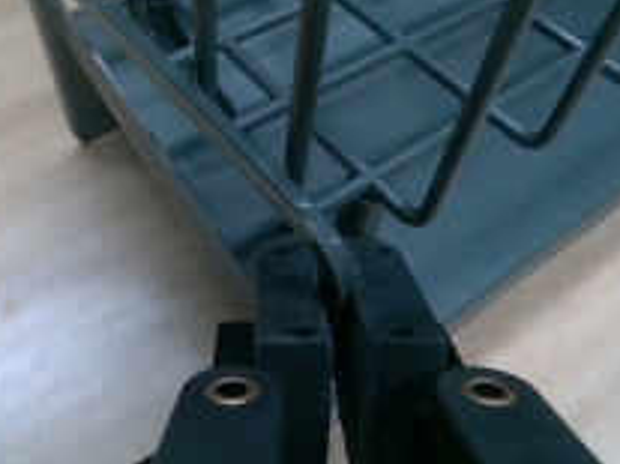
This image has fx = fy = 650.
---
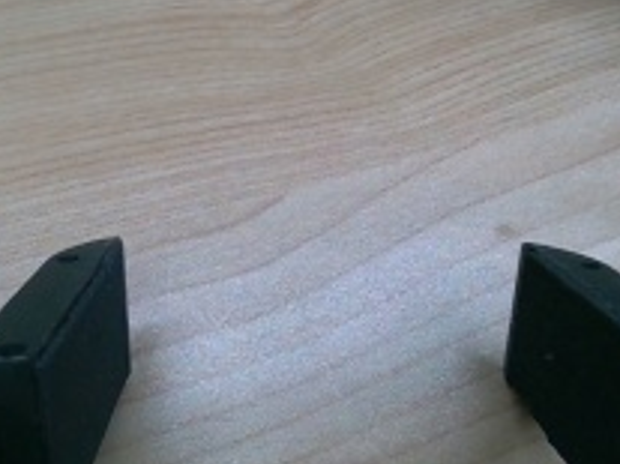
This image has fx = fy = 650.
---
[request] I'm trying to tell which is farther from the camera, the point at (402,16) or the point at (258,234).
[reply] The point at (402,16)
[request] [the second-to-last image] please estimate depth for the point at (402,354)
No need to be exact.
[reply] Roughly 73 mm
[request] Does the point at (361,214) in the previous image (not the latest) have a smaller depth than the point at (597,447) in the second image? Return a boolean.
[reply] False
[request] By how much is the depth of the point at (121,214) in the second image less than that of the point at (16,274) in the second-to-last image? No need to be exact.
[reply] 22 mm
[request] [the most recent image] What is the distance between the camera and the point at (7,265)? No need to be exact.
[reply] Roughly 113 mm
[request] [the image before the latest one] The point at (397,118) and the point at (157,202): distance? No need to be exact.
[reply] Roughly 62 mm
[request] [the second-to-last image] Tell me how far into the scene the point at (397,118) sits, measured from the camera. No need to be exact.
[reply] Roughly 132 mm
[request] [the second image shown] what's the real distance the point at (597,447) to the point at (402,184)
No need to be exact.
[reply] Roughly 65 mm
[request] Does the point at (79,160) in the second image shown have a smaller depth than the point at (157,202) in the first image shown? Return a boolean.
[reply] True
